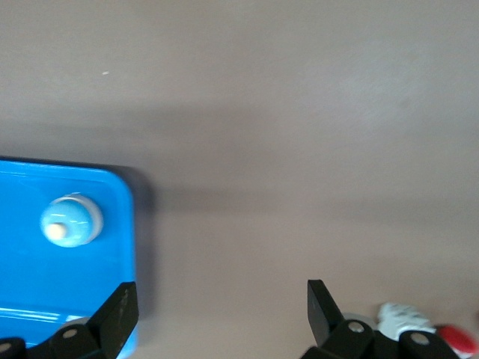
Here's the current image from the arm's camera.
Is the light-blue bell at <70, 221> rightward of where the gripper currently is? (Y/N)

N

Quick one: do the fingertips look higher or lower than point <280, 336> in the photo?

In the photo, the fingertips appear higher than point <280, 336>.

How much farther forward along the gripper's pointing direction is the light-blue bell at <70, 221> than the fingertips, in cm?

Roughly 17.0 cm ahead of the tips.

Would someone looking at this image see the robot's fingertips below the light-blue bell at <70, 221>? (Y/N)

Y.

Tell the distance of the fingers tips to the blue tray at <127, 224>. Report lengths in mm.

It measures 206 mm.

